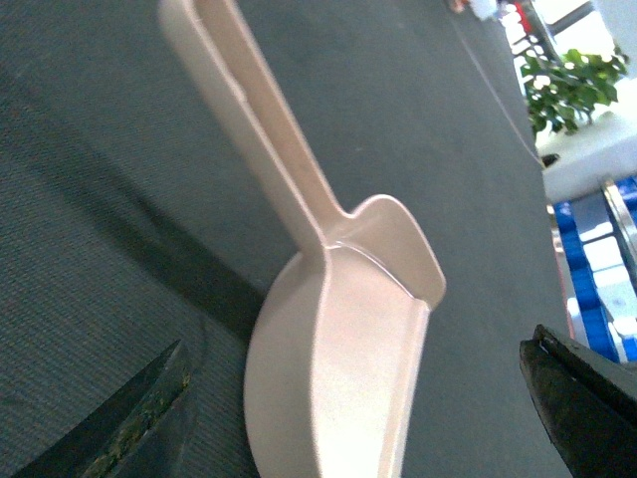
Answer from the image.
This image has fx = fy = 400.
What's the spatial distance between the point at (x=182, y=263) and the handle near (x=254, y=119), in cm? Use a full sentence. The 3D distance between the point at (x=182, y=263) and the handle near (x=254, y=119) comes to 8.8 centimetres.
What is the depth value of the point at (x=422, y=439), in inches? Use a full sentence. The point at (x=422, y=439) has a depth from the camera of 11.7 inches.
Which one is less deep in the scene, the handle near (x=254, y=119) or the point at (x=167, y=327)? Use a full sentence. For the handle near (x=254, y=119) versus the point at (x=167, y=327), closer to the camera is the handle near (x=254, y=119).
